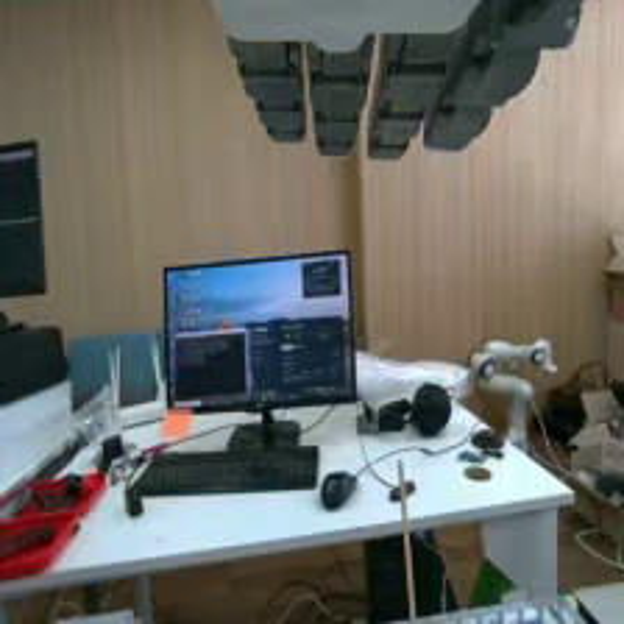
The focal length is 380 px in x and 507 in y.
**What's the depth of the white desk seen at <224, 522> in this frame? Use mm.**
761 millimeters

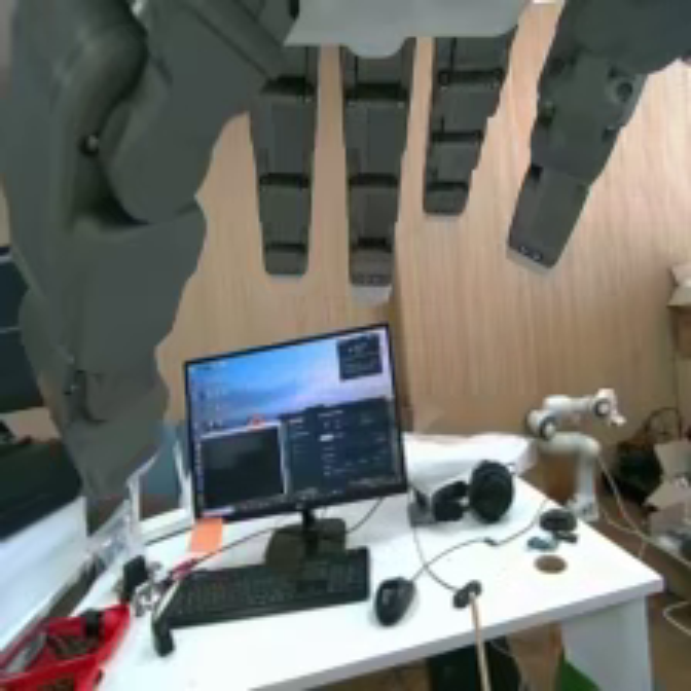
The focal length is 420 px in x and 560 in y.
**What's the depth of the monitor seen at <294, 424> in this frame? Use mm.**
1062 millimeters

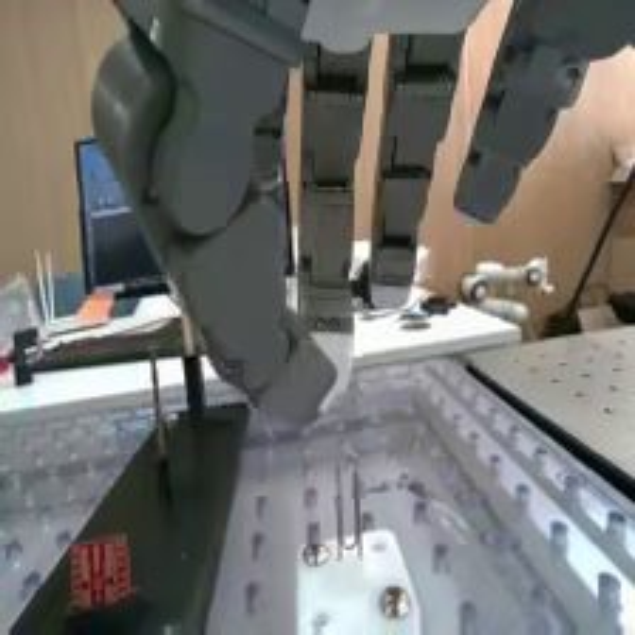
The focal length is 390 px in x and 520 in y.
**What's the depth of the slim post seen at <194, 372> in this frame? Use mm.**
265 millimeters

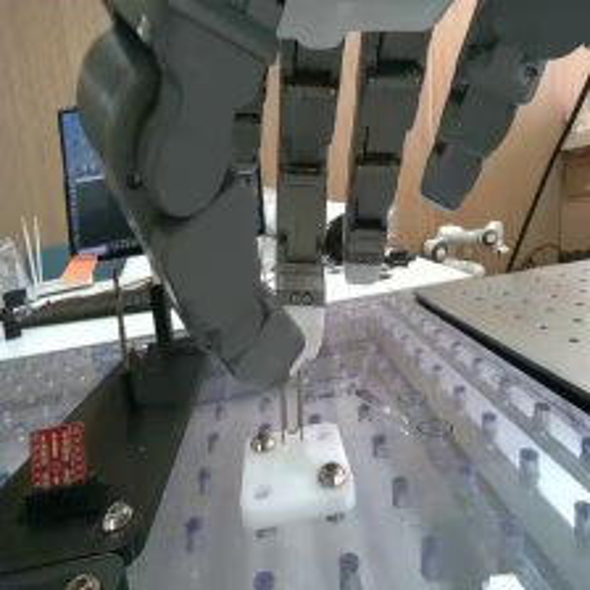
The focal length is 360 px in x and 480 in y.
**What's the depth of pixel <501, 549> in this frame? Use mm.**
103 millimeters

